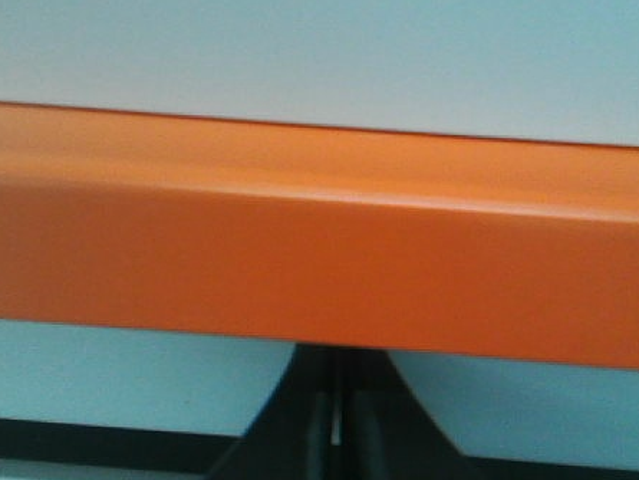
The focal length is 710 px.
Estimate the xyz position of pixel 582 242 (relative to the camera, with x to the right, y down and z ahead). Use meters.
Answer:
(0.028, 0.000, 0.075)

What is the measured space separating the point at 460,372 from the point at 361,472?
5.1 centimetres

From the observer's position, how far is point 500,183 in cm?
8.1

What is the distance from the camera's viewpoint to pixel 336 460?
131 mm

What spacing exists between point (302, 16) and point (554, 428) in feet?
0.31

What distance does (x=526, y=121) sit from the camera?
0.298ft

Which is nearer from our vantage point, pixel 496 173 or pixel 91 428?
pixel 496 173

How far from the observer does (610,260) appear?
76 mm

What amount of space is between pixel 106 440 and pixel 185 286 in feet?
0.28

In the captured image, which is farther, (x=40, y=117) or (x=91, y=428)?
(x=91, y=428)

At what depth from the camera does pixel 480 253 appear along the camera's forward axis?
0.08 metres

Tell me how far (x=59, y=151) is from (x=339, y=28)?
0.122 feet

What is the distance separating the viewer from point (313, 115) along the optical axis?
93 millimetres

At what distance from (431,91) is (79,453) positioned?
0.11 m

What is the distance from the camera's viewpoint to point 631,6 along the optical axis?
0.08 metres

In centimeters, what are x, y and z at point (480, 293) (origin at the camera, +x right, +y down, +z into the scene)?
(1.8, 0.6, 7.9)

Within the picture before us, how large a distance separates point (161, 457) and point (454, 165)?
9.8cm

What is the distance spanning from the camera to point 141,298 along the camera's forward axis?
84 mm

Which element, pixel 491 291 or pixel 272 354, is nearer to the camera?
pixel 491 291

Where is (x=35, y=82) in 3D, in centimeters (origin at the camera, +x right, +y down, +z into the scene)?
(-3.8, -2.1, 9.6)

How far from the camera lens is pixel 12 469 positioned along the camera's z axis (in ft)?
0.49
